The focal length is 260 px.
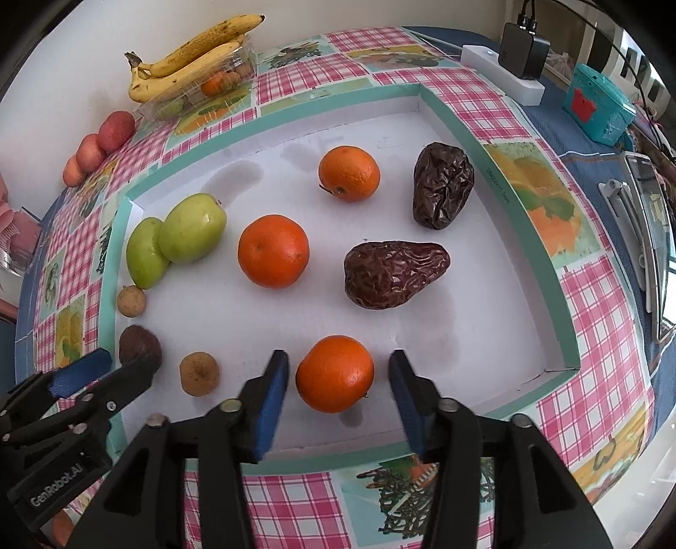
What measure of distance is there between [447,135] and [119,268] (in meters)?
0.289

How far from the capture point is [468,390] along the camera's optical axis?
11.6cm

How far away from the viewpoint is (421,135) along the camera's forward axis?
0.557ft

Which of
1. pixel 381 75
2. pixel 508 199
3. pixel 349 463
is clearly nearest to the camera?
pixel 349 463

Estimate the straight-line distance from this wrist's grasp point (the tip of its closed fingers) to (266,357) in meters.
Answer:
0.041

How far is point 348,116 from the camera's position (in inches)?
7.03

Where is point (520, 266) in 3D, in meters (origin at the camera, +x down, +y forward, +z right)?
(-0.014, 0.125, 0.109)

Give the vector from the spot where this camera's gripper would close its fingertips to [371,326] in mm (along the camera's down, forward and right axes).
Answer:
(-18, 5, 17)

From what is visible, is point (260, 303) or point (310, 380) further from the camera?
point (260, 303)

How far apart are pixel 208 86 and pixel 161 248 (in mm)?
268

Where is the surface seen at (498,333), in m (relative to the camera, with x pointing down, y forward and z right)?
(0.024, 0.122, 0.089)

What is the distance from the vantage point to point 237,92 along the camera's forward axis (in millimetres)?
239

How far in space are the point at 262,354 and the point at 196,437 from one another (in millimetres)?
75

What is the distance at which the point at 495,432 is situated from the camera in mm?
64

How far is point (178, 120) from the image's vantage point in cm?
25.1

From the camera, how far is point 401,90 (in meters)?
0.160

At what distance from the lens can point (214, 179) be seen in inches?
7.47

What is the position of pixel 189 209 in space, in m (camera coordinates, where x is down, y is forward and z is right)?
(-0.049, 0.135, -0.090)

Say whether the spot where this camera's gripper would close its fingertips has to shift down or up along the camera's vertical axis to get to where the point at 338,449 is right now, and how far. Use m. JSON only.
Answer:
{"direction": "down", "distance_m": 0.046}

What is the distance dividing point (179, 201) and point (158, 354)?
0.136 m

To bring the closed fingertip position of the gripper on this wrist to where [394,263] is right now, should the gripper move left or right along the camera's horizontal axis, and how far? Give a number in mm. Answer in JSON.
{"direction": "right", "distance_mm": 24}

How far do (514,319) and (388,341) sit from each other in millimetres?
75

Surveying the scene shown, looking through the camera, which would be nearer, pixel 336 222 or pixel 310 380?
pixel 310 380

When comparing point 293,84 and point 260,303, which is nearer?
point 260,303

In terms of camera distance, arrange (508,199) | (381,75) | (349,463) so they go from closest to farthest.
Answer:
(349,463) < (508,199) < (381,75)

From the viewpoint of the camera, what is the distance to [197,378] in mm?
122

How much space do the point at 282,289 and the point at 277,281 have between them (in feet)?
0.067
